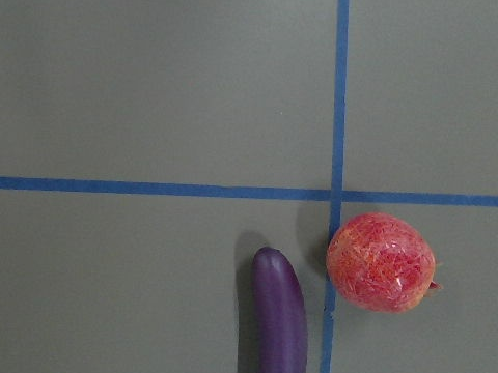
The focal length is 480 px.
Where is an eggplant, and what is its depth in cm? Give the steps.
Location: (278, 293)
Edge pixels: (258, 342), (307, 342)
Span in the image = 307 - 258 = 49 px
Physical span ≈ 3.9 cm
Depth = focal length × physical span / span in the image = 480 × 3.9 / 49 = 38.2 cm
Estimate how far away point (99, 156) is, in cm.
38.8
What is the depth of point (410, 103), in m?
0.417
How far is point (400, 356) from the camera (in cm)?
42.8
